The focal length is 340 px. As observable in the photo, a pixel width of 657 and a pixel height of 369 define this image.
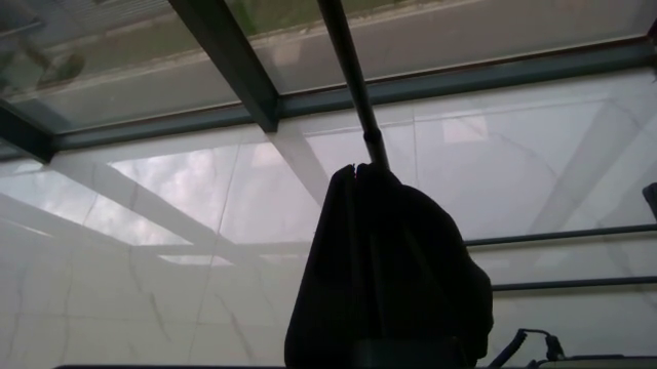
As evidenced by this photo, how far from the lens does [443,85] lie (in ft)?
4.382

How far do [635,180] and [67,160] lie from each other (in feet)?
8.515

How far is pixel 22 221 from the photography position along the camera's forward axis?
5.769 feet

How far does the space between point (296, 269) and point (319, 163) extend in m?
0.444

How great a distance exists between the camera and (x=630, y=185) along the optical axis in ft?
3.404

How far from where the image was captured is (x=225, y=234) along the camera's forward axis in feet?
4.478

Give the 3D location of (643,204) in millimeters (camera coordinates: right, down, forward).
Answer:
(955, 53, 1005)

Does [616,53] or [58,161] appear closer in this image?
[616,53]

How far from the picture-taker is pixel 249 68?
132.3cm

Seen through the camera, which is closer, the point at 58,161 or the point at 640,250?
the point at 640,250

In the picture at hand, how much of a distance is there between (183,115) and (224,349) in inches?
44.01

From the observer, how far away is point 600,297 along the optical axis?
937mm

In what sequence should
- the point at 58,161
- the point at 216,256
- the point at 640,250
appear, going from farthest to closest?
1. the point at 58,161
2. the point at 216,256
3. the point at 640,250

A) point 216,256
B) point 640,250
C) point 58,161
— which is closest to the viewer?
point 640,250

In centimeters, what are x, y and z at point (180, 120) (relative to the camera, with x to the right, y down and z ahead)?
(-73.2, -33.2, 166.4)

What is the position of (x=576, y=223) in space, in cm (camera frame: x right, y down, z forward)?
(77.6, 11.6, 103.4)

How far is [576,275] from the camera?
3.200ft

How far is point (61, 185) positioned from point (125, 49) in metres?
0.952

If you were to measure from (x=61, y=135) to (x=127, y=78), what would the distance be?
0.792 m

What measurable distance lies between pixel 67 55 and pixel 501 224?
183.0 centimetres

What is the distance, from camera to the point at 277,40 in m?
1.290

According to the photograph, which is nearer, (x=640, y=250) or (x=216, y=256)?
(x=640, y=250)

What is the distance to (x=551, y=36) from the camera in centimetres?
119.7
